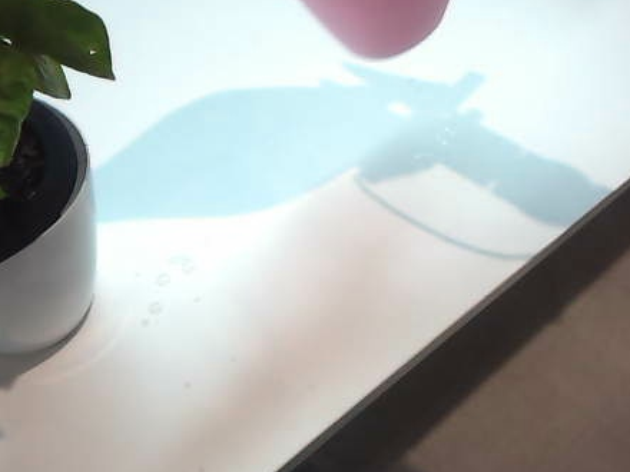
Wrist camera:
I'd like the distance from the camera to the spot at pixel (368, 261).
48.3 centimetres

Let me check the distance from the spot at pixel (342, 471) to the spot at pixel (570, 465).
39.3 centimetres

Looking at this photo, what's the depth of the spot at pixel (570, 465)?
112.6 centimetres

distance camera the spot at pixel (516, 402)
119.0 centimetres

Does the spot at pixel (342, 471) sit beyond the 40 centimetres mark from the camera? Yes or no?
Yes

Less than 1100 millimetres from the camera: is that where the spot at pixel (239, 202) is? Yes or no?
Yes

